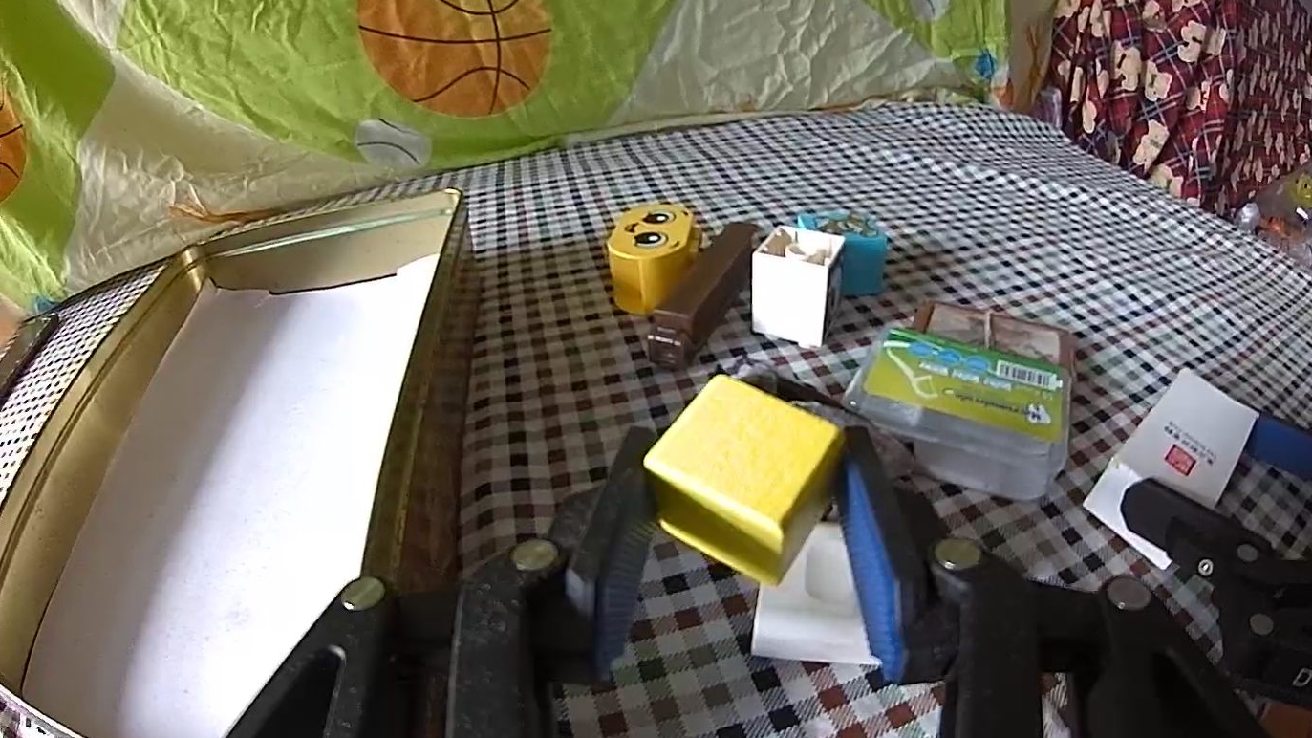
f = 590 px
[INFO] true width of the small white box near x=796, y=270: 3.5 centimetres
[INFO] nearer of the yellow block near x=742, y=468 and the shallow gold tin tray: The yellow block
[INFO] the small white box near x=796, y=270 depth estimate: 22.9 centimetres
